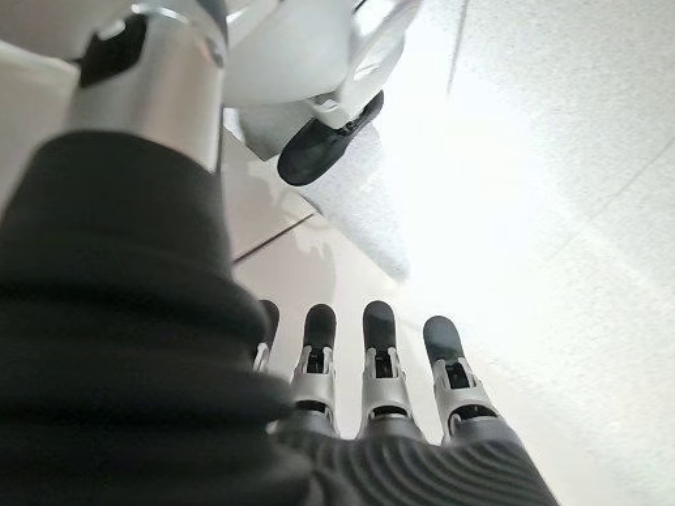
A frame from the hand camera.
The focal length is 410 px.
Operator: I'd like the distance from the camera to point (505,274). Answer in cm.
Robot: 61.9 centimeters
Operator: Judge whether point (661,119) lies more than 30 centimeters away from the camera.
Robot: yes
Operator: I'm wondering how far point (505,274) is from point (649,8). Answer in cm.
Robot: 40.5 centimeters
